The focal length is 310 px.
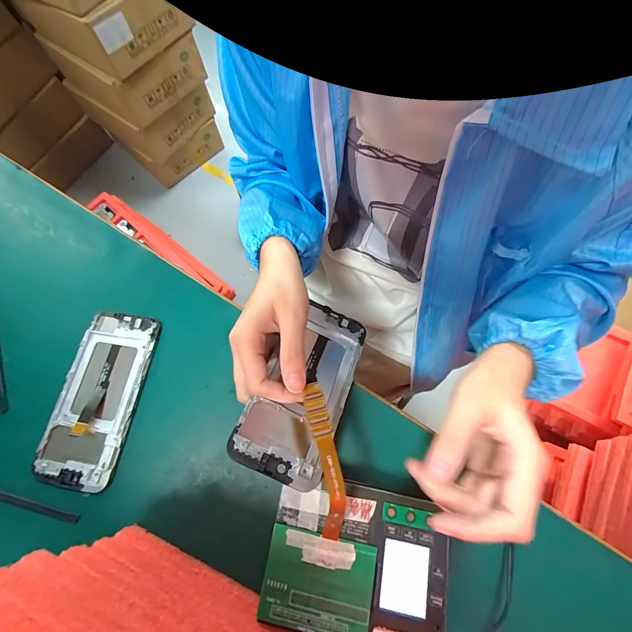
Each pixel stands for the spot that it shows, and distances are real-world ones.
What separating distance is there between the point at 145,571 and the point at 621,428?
2.423 feet

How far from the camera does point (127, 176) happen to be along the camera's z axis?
4.481 ft

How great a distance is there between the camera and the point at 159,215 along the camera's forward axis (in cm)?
143.7

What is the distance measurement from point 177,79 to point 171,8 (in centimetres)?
17.4

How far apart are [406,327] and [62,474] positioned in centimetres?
40.3

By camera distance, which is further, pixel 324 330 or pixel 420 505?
pixel 324 330

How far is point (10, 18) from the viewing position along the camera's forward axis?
1.086 metres

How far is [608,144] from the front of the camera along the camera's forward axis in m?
0.167

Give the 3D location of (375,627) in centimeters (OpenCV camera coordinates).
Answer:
(4.0, 20.8, 21.0)

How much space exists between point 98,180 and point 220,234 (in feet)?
1.842

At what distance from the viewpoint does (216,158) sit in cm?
134.9

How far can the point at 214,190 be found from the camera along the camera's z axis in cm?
169.7

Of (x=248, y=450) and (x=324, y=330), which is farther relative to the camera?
(x=324, y=330)

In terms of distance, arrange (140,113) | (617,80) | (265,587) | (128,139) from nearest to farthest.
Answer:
1. (617,80)
2. (265,587)
3. (140,113)
4. (128,139)

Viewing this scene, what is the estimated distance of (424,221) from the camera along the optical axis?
290mm

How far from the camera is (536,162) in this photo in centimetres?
21.7

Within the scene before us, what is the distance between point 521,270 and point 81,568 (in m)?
0.386

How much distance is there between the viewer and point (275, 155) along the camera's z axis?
0.357 meters

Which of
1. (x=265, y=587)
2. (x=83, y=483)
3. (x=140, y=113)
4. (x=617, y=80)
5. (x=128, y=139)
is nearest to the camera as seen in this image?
(x=617, y=80)

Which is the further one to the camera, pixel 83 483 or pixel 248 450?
pixel 83 483

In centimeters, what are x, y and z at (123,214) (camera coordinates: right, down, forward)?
(-63.0, -33.4, 103.1)

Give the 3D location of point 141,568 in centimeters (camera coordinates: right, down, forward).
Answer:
(-12.1, 17.5, 21.8)

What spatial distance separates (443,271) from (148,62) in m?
1.151
